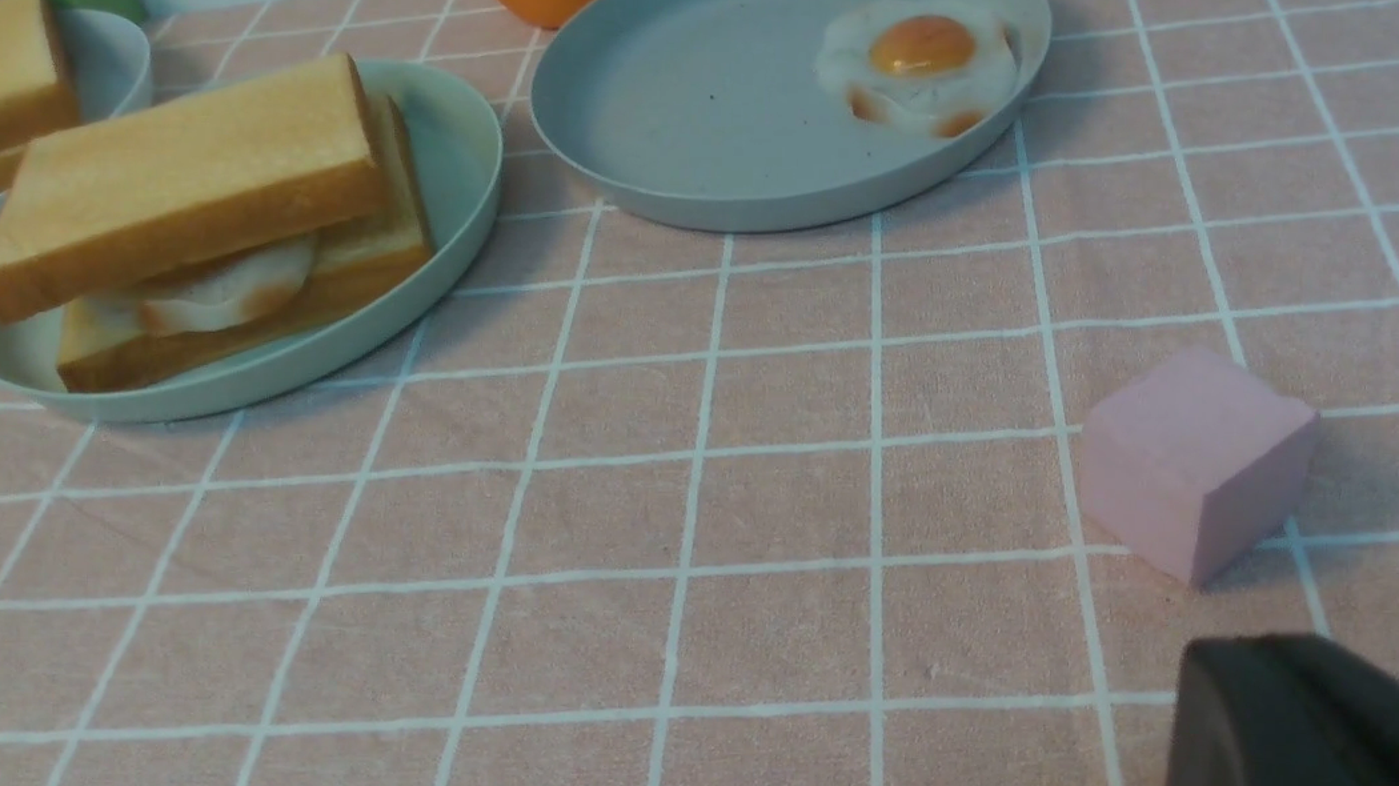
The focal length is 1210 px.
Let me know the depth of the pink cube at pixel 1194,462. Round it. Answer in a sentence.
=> The pink cube at pixel 1194,462 lies at roughly 25 centimetres from the camera.
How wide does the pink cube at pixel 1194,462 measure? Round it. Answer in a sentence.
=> To fit around the pink cube at pixel 1194,462, the fingers should spread 5 centimetres.
